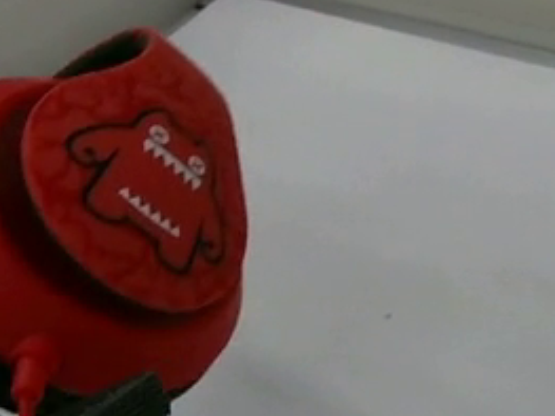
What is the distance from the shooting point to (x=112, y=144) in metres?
0.20

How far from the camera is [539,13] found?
0.68 metres

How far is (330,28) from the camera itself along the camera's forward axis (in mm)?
803

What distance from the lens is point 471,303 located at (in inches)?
20.39

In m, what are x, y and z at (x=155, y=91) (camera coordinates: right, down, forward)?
(-0.028, -0.027, 0.211)

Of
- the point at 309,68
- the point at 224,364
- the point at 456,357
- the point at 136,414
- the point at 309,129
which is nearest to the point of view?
the point at 136,414

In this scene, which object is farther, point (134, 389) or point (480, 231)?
point (480, 231)

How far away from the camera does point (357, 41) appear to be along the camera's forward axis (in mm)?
775

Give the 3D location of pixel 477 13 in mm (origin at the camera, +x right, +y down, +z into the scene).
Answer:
(175, -170, 724)

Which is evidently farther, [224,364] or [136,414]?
[224,364]

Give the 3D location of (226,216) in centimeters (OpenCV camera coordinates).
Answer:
(-1.2, 0.2, 21.1)

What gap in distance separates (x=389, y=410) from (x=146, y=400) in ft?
1.16

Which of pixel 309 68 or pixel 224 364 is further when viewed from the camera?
pixel 309 68

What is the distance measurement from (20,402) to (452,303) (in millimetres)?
380

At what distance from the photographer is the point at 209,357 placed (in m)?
0.21

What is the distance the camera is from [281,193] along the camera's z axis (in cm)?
65.3

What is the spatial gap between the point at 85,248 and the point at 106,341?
21 mm

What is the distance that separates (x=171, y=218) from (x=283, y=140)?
508 mm

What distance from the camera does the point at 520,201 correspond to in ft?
1.86

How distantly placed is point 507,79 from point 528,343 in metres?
0.27

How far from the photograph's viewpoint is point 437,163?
0.62 meters

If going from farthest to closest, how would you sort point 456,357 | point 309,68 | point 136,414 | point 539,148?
1. point 309,68
2. point 539,148
3. point 456,357
4. point 136,414

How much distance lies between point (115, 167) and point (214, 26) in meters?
0.70
